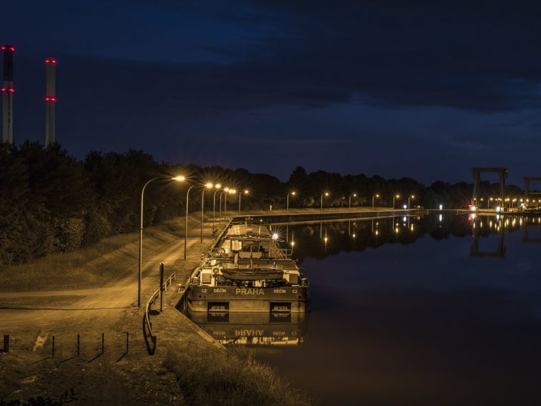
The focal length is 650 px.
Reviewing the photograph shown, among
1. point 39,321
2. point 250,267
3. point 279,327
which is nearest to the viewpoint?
point 39,321

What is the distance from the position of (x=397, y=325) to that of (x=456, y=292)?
17.7 m

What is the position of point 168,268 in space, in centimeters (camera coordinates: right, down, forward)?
(-808, 519, 5211)

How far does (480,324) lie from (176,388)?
2734 centimetres

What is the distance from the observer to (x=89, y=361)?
2351 cm

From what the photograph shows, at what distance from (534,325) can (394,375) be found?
1707 centimetres

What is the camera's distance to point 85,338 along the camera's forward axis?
27030 millimetres

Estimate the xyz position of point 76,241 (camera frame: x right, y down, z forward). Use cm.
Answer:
(-1655, 328, 5631)

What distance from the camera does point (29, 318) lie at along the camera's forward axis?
30.9 m

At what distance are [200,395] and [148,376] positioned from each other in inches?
105

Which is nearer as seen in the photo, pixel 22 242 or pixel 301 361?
pixel 301 361

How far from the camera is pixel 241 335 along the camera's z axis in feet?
121

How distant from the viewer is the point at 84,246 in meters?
60.4

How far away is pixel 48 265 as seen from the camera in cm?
4683

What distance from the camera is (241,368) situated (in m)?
23.9

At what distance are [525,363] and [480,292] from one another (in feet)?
82.6

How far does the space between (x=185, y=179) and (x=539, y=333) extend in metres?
23.9

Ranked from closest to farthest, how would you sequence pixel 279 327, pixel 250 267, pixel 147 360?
pixel 147 360 → pixel 279 327 → pixel 250 267

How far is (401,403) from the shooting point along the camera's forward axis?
26469 millimetres

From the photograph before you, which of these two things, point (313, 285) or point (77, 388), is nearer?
point (77, 388)

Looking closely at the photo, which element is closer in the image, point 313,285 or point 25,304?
point 25,304

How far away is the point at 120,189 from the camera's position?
7498cm

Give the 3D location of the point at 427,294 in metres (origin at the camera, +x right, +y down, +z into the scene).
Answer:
(13.48, 7.85, 55.32)
